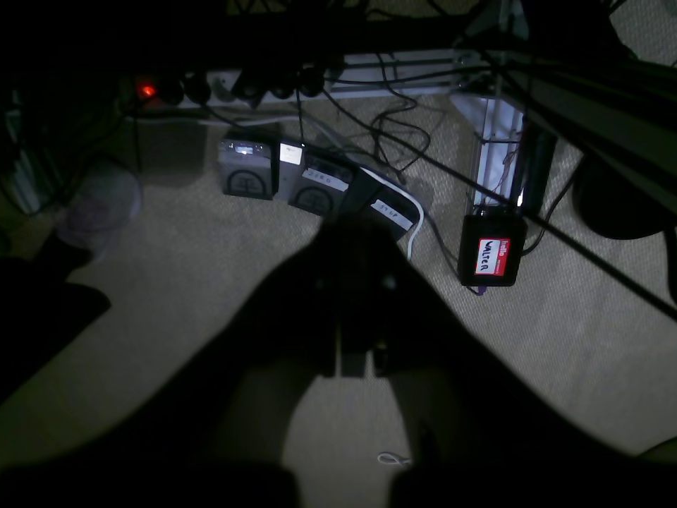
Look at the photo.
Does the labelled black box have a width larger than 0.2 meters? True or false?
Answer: false
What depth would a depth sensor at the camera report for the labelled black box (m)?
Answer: It's 0.670 meters away.
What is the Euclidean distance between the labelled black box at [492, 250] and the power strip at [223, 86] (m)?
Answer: About 0.501 meters.
